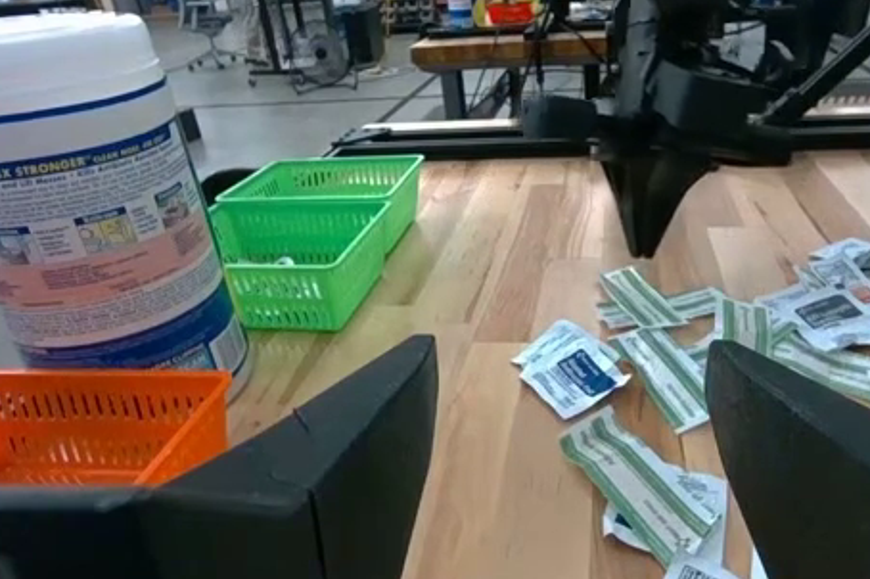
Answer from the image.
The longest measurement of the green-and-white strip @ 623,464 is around 8.5 centimeters.
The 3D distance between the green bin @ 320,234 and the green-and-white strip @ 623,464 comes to 33.4 centimeters.
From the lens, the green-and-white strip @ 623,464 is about 30.3 centimeters away.
